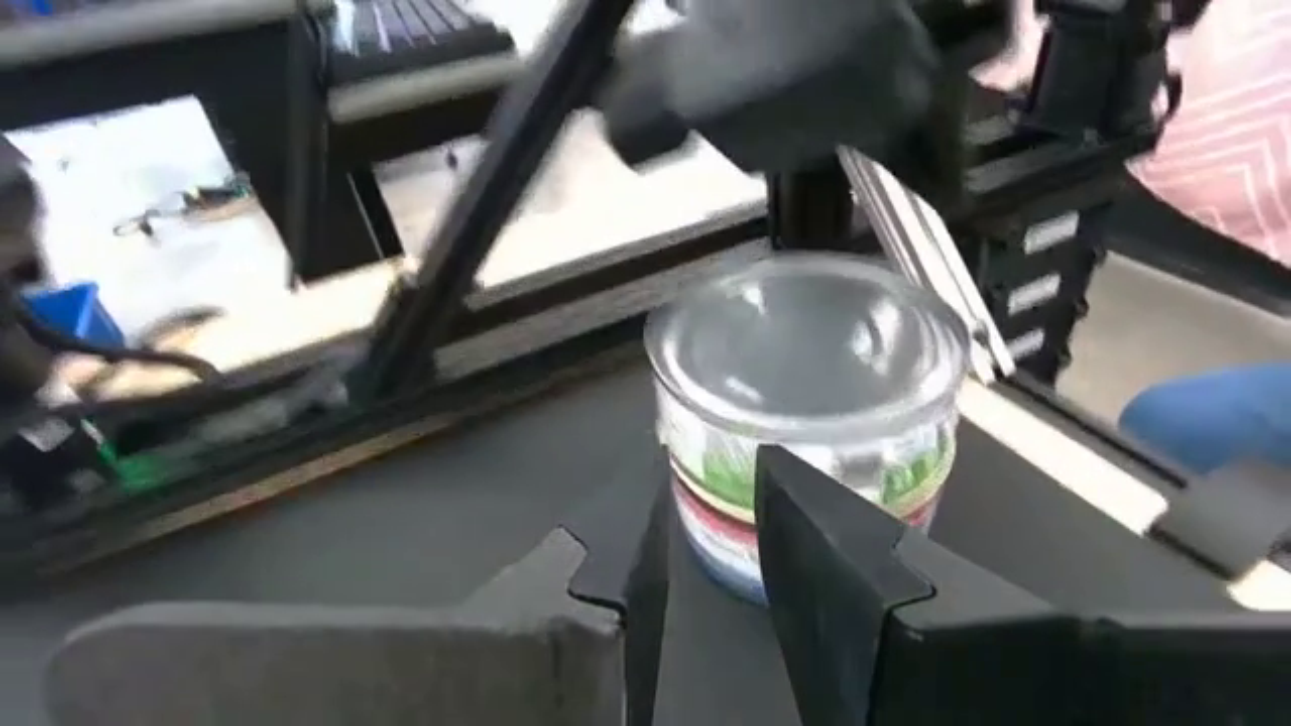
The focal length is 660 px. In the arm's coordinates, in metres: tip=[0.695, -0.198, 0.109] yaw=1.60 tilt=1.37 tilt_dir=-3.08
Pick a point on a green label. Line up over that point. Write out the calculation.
Green label: at (729, 470)
Spot straight below the gripper: below the image
Error right in the image ~ 0.004 m
Error up in the image ~ 0.043 m
Image right, in the arm's axes = (cos(yaw), sin(yaw)) = (cos(1.60), sin(1.60)) = (-0.029, 1.000)
Image up, in the arm's axes = (-sin(yaw), cos(yaw)) = (-1.000, -0.029)
Move = error right * image right + error up * image up = 0.004 * (-0.029, 1.000) + 0.043 * (-1.000, -0.029) = (-0.043, 0.003) m
Target = tip + move = (0.695, -0.198) + (-0.043, 0.003) = (0.652, -0.195) m
Length of the move = sqrt((-0.043)**2 + 0.003**2) = 0.043 m
Already lined up (within 0.02 m)? 0.043 >= 0.02, so no
